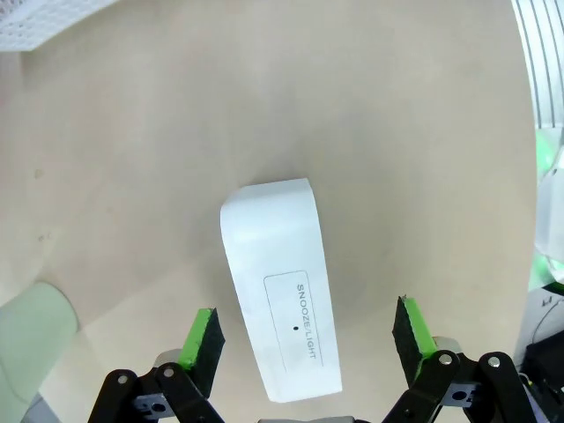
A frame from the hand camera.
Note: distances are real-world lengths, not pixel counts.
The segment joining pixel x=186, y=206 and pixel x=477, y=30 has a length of 25.4 centimeters.
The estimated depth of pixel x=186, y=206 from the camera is 22.1 centimeters.
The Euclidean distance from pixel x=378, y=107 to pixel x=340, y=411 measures 28.1 centimeters.
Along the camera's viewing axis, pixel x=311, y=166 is 21.2 centimeters out.
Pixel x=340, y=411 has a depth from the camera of 27.7 centimeters.
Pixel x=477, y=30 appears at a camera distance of 17.6 centimeters.
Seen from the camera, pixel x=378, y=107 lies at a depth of 19.8 centimeters.
